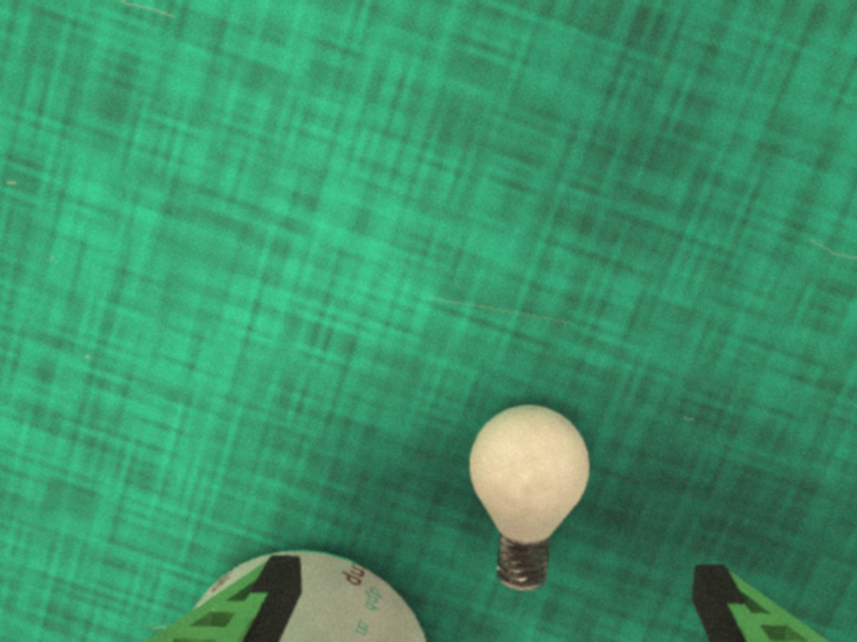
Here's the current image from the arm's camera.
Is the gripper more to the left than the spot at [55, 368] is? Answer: No
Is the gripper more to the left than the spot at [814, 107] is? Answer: Yes
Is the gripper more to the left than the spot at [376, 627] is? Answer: No
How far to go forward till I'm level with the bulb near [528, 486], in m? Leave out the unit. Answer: 0.03
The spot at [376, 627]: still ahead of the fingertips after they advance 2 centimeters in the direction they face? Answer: Yes
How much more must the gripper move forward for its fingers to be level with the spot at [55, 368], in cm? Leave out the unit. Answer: 6
